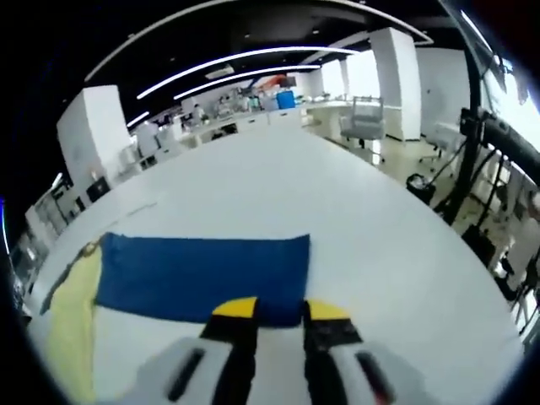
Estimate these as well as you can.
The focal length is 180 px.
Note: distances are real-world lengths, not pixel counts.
### Estimate the distance that separates the spot at [238, 302] and the spot at [242, 113].
5902 mm.

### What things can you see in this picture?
There are pieces of cloth on a white table, a gripper with yellow tips, office chairs, white pillars and ceiling lights.

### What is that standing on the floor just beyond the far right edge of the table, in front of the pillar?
It is a grey office chair.

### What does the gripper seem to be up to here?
Handling or folding cloth

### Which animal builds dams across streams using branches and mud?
Beavers build dams across streams with branches and mud.

### What's the z-distance of the point @ [202, 274] from the camera?
168 mm.

